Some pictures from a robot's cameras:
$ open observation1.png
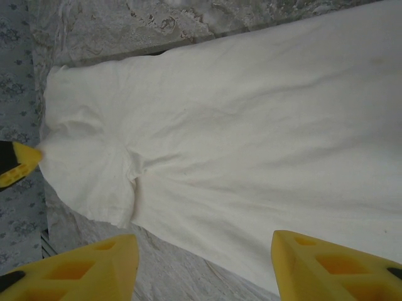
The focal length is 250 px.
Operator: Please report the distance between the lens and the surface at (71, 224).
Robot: 48.6 cm
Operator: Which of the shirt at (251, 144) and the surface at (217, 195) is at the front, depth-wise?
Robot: the shirt at (251, 144)
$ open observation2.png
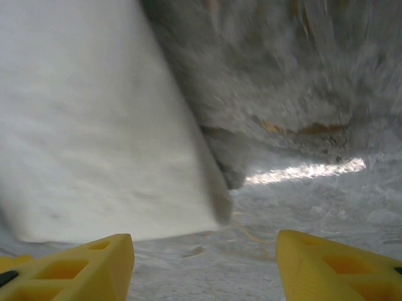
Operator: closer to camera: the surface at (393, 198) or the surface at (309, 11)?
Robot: the surface at (309, 11)
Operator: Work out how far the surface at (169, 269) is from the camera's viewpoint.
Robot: 20.0 cm
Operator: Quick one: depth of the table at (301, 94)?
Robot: 10.2 cm
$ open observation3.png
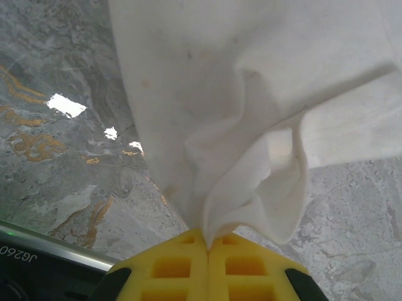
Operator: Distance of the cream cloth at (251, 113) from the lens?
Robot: 13.4 cm
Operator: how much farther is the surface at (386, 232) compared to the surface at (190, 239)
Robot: 11.9 cm
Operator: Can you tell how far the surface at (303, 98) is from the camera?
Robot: 13.6 cm
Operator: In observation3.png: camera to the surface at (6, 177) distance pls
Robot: 12.9 cm
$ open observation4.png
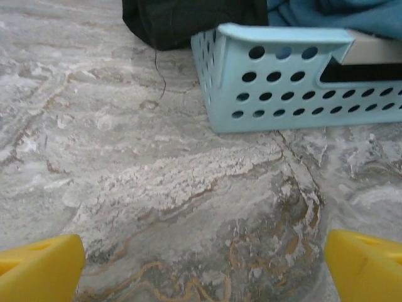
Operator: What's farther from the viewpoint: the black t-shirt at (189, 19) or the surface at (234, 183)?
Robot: the surface at (234, 183)
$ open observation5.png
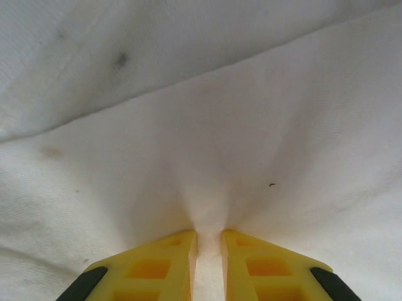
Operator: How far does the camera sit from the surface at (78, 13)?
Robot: 5.3 cm
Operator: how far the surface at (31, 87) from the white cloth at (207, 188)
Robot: 5.6 cm
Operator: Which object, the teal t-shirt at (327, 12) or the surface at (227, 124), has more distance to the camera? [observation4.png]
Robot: the surface at (227, 124)
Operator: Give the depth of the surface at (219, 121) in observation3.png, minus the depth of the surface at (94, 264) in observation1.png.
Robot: 6.4 cm
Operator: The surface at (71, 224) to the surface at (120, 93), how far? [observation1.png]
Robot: 32.8 cm
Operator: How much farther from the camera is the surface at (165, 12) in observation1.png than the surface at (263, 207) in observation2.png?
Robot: 10.8 cm
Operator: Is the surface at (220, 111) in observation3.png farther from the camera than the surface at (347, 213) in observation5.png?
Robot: yes
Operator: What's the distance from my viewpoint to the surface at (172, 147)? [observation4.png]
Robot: 17.2 cm
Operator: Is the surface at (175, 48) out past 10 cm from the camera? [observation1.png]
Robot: yes
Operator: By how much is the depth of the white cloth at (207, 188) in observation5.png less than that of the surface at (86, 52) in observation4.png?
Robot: 15.0 cm
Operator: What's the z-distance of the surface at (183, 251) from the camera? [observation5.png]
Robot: 7.2 cm
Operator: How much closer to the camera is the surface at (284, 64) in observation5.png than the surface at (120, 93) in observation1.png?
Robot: 24.1 cm
